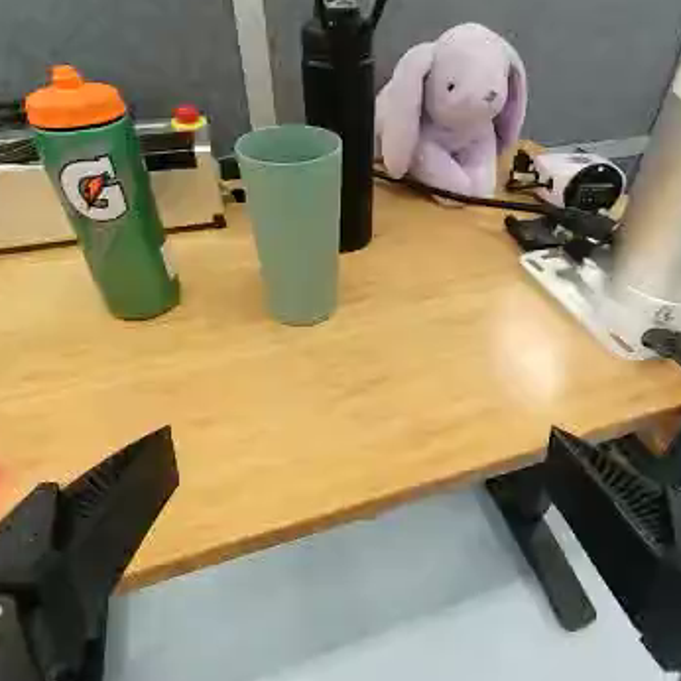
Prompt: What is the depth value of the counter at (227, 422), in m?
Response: 0.375 metres

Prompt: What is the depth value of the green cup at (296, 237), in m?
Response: 0.392 metres

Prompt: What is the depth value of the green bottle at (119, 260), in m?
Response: 0.422 metres

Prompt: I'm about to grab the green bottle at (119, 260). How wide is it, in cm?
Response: 7.0 centimetres

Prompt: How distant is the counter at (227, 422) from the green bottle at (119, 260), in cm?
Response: 18.1 centimetres

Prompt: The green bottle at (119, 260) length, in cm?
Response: 21.8 centimetres

